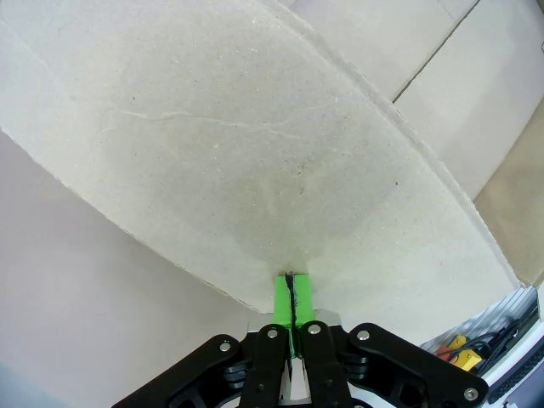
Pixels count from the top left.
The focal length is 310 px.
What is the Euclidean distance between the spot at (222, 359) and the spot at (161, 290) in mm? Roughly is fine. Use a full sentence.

From the spot at (222, 359) to the spot at (161, 290) it is 161 millimeters.

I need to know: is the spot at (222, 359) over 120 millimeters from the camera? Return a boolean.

False

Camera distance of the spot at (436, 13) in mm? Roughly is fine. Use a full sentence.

Looking through the camera, the spot at (436, 13) is about 172 millimeters away.

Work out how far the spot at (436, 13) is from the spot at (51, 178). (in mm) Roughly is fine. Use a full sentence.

Measured in 3D, the distance from the spot at (436, 13) to the spot at (51, 178) is 312 millimeters.

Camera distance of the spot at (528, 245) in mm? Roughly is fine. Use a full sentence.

The spot at (528, 245) sits 169 millimeters from the camera.

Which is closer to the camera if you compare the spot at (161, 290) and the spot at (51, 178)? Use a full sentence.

Looking at the spot at (161, 290) and the spot at (51, 178), the camera sits closer to the spot at (51, 178).

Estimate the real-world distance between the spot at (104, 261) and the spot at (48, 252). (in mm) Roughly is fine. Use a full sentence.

Between the spot at (104, 261) and the spot at (48, 252), the distance is 54 millimeters.

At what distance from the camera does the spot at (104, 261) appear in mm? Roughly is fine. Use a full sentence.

The distance between the lens and the spot at (104, 261) is 217 millimeters.

